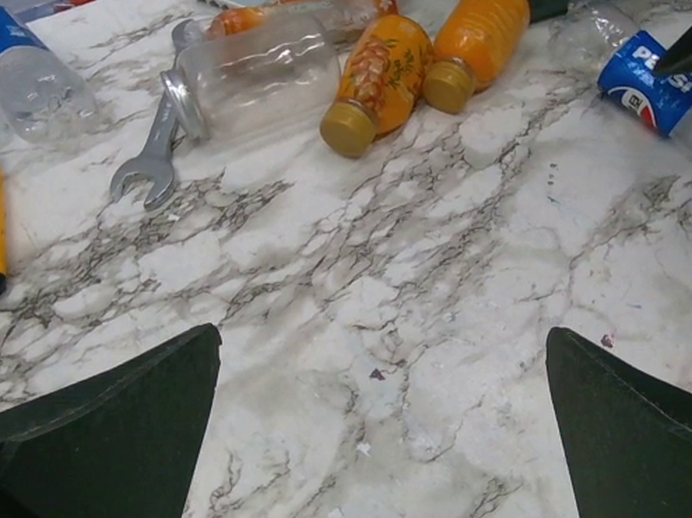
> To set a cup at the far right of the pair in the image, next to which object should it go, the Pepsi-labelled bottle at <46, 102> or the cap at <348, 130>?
the cap
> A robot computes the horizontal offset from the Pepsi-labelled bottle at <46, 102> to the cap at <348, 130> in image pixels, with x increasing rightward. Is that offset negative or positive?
positive
